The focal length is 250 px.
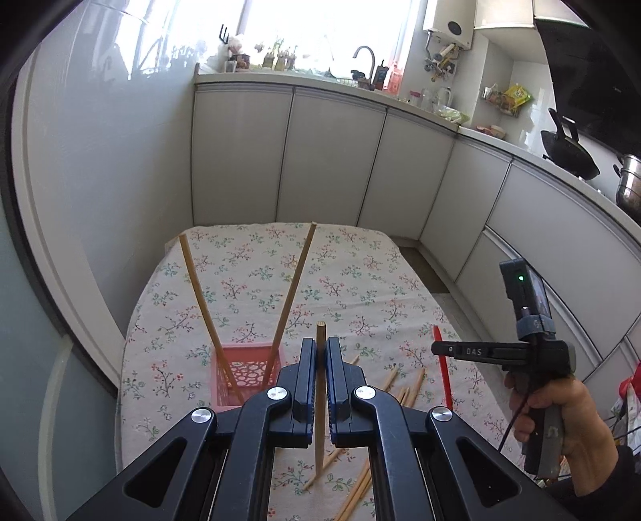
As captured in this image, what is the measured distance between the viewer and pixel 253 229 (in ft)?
2.041

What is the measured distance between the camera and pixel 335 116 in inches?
33.64

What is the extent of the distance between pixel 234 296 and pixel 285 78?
0.855m

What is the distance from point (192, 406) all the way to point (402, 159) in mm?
1197

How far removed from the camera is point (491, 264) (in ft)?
2.761

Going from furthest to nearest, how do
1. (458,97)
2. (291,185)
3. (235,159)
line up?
1. (458,97)
2. (291,185)
3. (235,159)

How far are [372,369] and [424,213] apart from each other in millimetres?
1117

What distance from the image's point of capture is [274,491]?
0.207m

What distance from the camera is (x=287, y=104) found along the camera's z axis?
0.793 meters

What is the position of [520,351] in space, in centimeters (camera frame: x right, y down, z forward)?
(16.4, 5.8, 14.9)

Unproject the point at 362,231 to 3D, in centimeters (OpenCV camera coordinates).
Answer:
(12.1, -14.9, 71.9)

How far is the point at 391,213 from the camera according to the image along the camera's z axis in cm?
121.4

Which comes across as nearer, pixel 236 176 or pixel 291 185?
pixel 236 176

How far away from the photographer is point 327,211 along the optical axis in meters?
1.149

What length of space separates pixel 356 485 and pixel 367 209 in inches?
44.99

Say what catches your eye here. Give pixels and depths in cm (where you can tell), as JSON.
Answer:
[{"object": "floral tablecloth", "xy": [340, 272], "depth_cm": 55.8}, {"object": "pink perforated basket", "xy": [248, 364], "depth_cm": 27.1}, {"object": "single wooden chopstick", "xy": [320, 400]}]

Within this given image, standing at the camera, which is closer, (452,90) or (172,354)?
(172,354)

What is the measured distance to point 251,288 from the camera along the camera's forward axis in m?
0.467
